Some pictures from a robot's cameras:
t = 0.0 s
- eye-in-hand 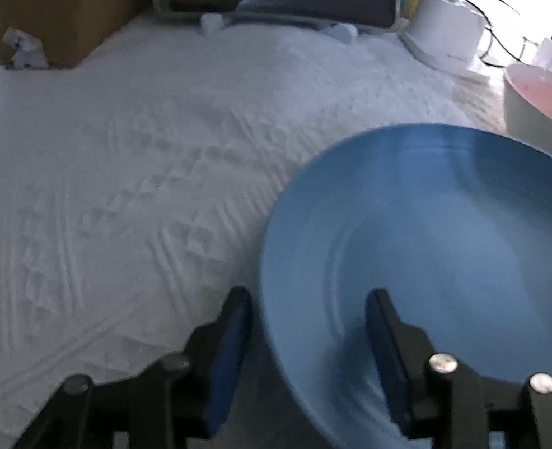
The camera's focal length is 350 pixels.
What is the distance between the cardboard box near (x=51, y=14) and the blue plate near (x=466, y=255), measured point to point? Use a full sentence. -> The straight-line distance between the cardboard box near (x=51, y=14) and the blue plate near (x=466, y=255) is 30.8 cm.
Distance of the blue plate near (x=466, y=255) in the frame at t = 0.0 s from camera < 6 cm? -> Nope
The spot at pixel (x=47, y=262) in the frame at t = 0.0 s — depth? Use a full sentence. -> From the lens, the spot at pixel (x=47, y=262) in the frame at t = 0.0 s is about 12.5 cm away.
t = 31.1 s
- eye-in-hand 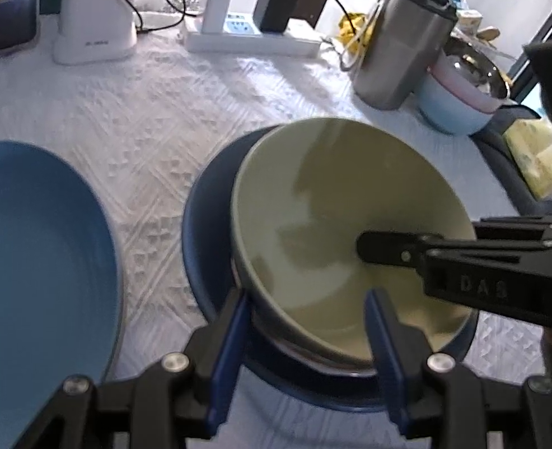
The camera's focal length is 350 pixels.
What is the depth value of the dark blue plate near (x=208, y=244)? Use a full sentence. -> From where the picture was taken, the dark blue plate near (x=208, y=244) is about 15.3 cm away.
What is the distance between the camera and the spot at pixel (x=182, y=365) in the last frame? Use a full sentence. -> Along the camera's viewing axis, the spot at pixel (x=182, y=365) in the last frame is 8.1 cm out.
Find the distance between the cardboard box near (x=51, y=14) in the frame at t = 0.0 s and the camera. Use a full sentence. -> In camera coordinates, the cardboard box near (x=51, y=14) in the frame at t = 0.0 s has a depth of 17.5 cm.
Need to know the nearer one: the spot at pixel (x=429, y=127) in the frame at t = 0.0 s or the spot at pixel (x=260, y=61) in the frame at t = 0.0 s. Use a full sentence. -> Between the spot at pixel (x=260, y=61) in the frame at t = 0.0 s and the spot at pixel (x=429, y=127) in the frame at t = 0.0 s, the nearer to the camera turns out to be the spot at pixel (x=429, y=127) in the frame at t = 0.0 s.
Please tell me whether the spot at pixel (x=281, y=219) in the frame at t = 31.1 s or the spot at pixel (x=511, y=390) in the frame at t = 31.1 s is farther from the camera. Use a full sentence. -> As for the spot at pixel (x=281, y=219) in the frame at t = 31.1 s and the spot at pixel (x=511, y=390) in the frame at t = 31.1 s, the farther away is the spot at pixel (x=281, y=219) in the frame at t = 31.1 s.
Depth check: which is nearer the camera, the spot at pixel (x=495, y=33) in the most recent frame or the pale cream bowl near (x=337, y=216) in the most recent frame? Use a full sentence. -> Between the spot at pixel (x=495, y=33) in the most recent frame and the pale cream bowl near (x=337, y=216) in the most recent frame, the lens is nearest to the pale cream bowl near (x=337, y=216) in the most recent frame.
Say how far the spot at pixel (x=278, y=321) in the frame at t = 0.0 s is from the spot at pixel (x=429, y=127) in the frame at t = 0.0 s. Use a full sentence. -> From the spot at pixel (x=278, y=321) in the frame at t = 0.0 s to the spot at pixel (x=429, y=127) in the frame at t = 0.0 s it is 13.7 cm.
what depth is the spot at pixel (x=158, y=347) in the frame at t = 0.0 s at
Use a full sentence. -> Measured from the camera, the spot at pixel (x=158, y=347) in the frame at t = 0.0 s is 11.4 cm away.
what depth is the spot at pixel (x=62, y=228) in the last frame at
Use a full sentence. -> The distance between the lens and the spot at pixel (x=62, y=228) in the last frame is 18.7 cm.
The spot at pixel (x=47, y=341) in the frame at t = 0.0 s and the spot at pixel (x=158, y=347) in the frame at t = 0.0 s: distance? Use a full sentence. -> The segment joining the spot at pixel (x=47, y=341) in the frame at t = 0.0 s and the spot at pixel (x=158, y=347) in the frame at t = 0.0 s has a length of 4.7 cm.
